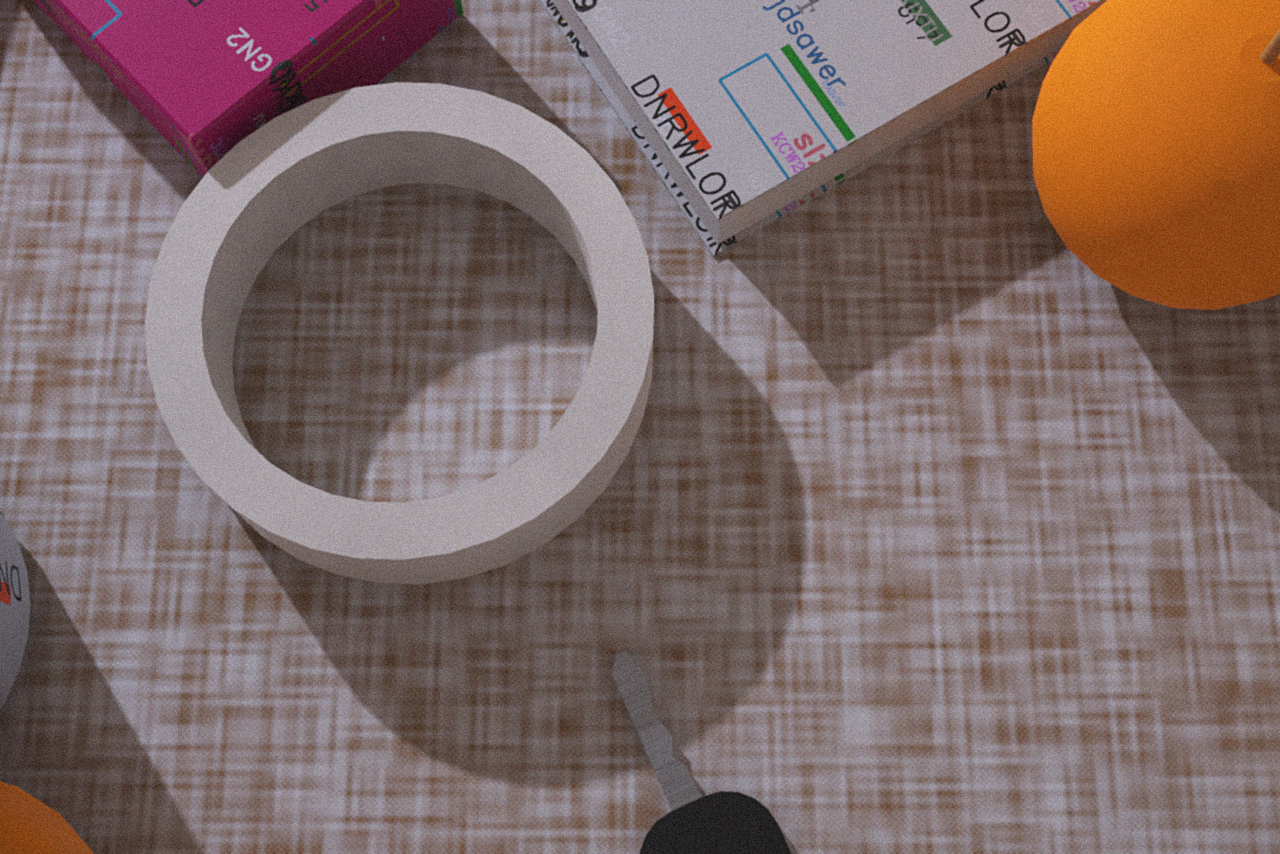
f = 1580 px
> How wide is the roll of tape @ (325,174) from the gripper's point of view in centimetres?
9.7 centimetres.
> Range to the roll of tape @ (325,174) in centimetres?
32.1 centimetres.
